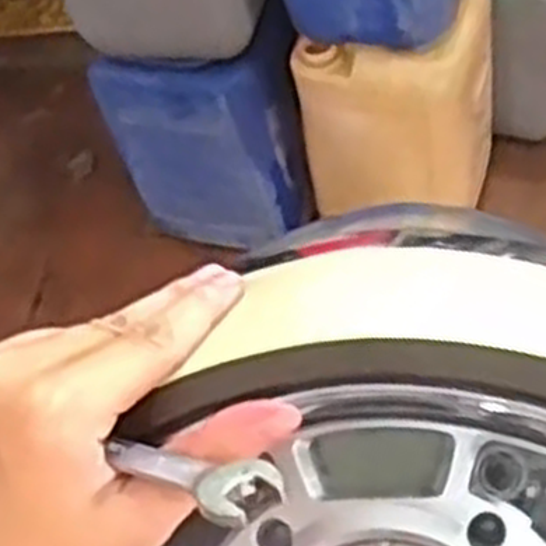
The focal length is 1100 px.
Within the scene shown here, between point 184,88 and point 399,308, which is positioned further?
point 184,88

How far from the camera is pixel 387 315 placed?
39.6cm

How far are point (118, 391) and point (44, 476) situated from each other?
34mm

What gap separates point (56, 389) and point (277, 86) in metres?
1.316

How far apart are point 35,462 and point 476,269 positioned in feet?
0.543

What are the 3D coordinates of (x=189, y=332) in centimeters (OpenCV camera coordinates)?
(-2.7, 2.0, 37.3)

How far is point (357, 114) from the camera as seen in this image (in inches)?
61.97

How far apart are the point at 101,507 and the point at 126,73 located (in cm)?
132.2

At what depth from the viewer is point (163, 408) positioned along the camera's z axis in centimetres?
35.9

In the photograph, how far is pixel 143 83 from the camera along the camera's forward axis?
162.4cm

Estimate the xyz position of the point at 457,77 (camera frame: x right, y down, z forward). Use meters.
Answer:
(0.261, -0.277, 1.550)

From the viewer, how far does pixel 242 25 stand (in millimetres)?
1549

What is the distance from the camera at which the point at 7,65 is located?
215.2 cm

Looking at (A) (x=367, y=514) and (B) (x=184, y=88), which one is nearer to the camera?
(A) (x=367, y=514)

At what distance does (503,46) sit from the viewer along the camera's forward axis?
1681mm

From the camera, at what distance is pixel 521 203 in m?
1.857

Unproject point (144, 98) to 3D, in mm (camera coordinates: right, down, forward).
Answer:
(-182, -251, 1630)

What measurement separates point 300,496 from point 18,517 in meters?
0.090

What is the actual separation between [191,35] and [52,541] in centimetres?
128.1

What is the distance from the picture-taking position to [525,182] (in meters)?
1.871
